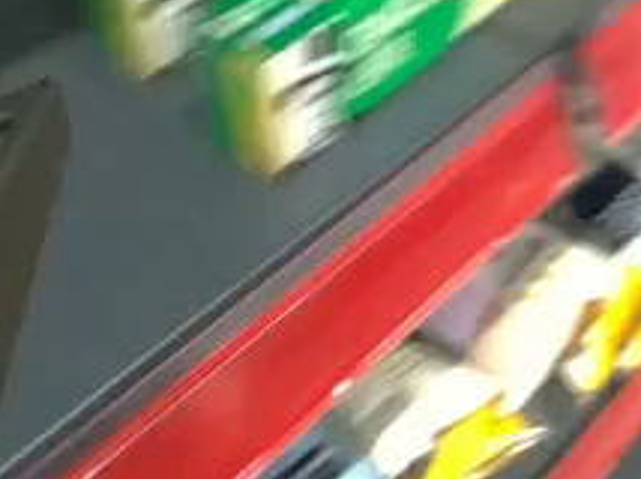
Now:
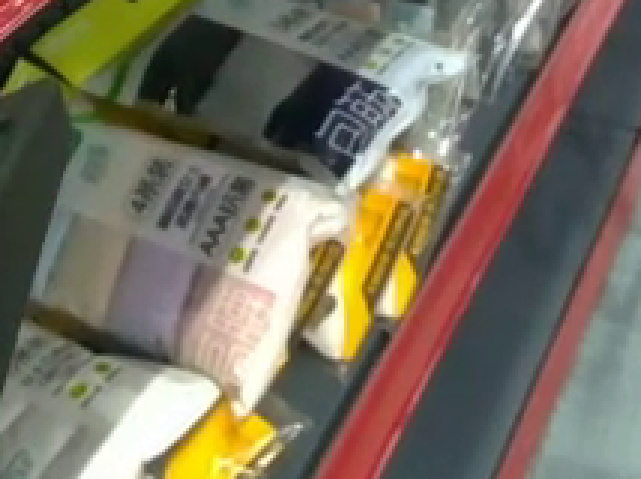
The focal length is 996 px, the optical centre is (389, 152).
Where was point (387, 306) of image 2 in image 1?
[628, 358]
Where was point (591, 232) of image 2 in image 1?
out of view
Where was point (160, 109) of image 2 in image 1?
hidden
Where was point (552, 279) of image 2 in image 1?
out of view
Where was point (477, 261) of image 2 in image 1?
out of view
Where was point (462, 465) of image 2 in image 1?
out of view
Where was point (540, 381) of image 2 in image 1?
out of view
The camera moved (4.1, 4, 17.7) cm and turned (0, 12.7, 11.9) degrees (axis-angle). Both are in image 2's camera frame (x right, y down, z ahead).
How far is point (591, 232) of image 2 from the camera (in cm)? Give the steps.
Same point in image 1: out of view, so can't triangulate
Depth by eye ≈ 111.1 cm
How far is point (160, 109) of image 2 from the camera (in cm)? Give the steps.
Same point in image 1: hidden, so can't triangulate
Depth by eye ≈ 59.8 cm
